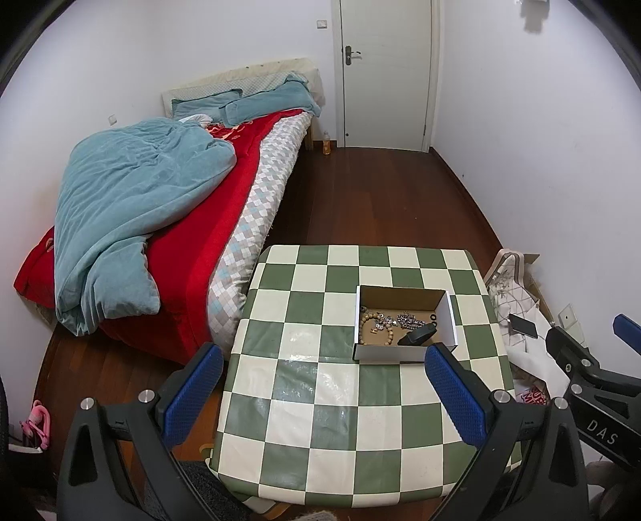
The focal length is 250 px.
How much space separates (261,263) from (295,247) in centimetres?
10.0

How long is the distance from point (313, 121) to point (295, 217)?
4.047 ft

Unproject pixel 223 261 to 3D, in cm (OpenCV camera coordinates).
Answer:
(-24.7, -2.8, 58.0)

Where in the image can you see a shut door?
(385, 72)

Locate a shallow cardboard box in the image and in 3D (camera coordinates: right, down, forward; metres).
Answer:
[395,354], at (0.125, 0.141, 0.395)

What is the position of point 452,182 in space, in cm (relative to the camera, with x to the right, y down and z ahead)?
(108.4, -74.7, 175.5)

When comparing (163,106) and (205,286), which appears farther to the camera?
(163,106)

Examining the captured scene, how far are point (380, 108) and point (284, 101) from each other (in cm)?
90.9

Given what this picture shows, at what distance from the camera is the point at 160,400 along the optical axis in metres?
0.07

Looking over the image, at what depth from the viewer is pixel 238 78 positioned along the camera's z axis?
1618 mm

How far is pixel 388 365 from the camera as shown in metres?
0.42

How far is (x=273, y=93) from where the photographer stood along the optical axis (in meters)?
1.61

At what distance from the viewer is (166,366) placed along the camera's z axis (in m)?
0.86

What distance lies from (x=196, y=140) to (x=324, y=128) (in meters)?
1.64

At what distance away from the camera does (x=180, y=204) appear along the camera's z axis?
0.64 metres

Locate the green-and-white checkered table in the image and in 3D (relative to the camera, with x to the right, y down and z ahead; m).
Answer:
(321,405), at (-0.003, 0.229, 0.379)

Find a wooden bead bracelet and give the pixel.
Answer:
(371,329)

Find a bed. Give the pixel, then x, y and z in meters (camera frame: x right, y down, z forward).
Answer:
[168, 209], at (-0.456, -0.188, 0.608)

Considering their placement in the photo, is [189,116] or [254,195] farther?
[189,116]

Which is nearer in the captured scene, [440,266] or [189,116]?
[440,266]

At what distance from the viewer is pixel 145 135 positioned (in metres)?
0.87

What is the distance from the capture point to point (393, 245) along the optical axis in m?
1.28
